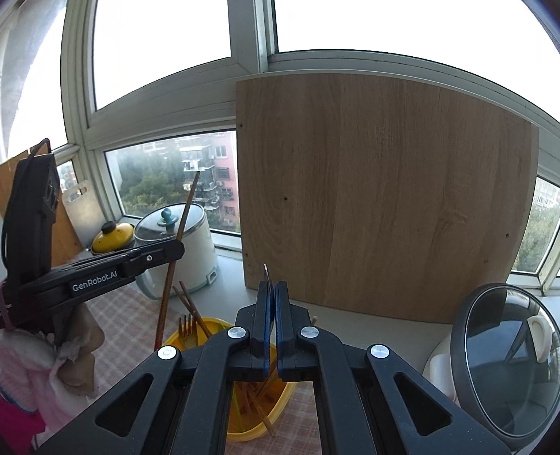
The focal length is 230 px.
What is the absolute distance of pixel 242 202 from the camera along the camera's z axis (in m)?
0.403

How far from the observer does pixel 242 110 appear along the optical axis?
338mm

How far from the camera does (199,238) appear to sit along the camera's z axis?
1.426 ft

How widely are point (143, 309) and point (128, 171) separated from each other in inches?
19.89

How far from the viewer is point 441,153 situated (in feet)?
0.830

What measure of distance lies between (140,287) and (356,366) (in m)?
0.454

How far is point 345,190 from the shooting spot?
1.083ft

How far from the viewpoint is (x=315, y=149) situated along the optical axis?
12.73 inches

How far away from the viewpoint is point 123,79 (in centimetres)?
43.3

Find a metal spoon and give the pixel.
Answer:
[267,272]

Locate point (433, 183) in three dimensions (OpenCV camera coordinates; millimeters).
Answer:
(229, -65, 273)

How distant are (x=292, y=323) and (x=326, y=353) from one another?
0.077ft

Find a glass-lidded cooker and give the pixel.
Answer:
(511, 360)

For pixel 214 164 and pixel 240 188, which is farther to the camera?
pixel 214 164

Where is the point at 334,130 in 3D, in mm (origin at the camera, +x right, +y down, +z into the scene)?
(80, -142, 302)

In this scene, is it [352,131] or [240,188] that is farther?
[240,188]

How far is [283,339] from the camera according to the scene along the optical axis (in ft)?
0.246

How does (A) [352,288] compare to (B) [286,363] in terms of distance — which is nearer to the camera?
(B) [286,363]

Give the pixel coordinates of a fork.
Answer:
(185, 325)

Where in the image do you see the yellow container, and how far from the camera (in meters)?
(282, 400), 0.157 meters

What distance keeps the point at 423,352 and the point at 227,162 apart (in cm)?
58.8
